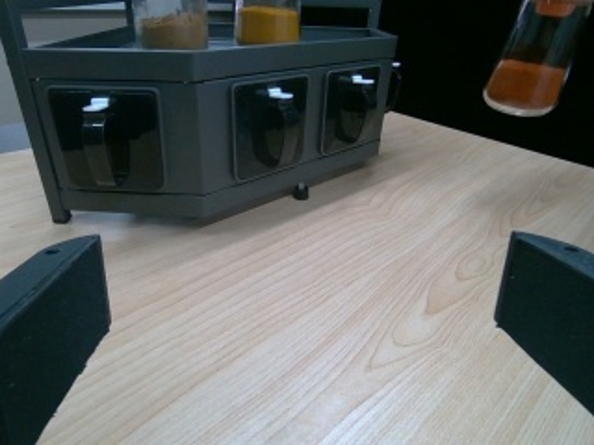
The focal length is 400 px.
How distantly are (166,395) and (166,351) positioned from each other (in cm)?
3.6

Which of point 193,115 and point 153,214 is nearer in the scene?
point 193,115

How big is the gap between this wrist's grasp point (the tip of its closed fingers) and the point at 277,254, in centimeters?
27.7

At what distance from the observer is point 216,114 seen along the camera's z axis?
0.35m

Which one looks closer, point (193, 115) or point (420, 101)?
point (193, 115)

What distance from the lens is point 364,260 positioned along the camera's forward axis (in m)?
0.40

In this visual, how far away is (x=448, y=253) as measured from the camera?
0.42 m

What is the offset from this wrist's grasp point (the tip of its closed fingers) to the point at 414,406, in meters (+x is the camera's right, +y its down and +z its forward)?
(0.074, 0.107, 0.143)

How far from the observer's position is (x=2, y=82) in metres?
1.31

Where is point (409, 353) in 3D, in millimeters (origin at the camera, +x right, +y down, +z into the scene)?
(79, 93, 296)

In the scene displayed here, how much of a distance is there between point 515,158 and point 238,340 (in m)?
0.64

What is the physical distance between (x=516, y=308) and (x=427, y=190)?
49.3 centimetres

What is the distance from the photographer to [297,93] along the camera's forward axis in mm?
405

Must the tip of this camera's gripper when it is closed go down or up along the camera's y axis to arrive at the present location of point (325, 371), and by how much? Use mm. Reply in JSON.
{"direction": "down", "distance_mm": 92}

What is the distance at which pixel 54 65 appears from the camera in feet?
1.00

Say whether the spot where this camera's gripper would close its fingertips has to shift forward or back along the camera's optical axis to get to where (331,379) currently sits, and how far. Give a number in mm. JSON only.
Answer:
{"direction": "forward", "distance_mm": 153}

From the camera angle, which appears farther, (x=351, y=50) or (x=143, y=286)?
(x=351, y=50)

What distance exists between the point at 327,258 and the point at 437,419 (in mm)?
174

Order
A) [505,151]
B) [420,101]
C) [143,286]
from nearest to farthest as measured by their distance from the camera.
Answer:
[143,286]
[505,151]
[420,101]

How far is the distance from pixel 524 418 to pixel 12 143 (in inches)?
67.28

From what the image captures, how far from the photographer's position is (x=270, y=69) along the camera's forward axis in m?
0.37

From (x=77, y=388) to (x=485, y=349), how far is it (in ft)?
0.92

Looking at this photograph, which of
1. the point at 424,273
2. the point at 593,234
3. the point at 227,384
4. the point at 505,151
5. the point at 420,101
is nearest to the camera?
the point at 227,384

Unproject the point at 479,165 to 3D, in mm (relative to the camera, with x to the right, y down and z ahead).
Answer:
(291, -91, 677)

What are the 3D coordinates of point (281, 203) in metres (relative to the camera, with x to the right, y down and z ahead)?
(-0.020, -0.023, 0.490)

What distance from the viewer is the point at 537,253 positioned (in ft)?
0.30

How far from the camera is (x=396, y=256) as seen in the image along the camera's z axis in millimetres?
410
